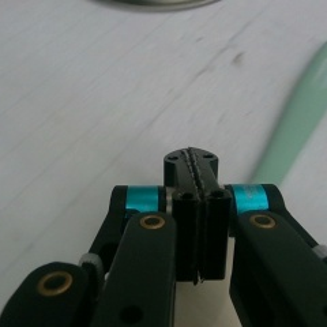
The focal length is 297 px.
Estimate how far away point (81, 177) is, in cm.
12.7
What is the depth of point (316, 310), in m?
0.044
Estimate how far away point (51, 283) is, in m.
0.053
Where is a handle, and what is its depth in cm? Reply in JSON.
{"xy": [307, 111], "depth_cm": 13.8}
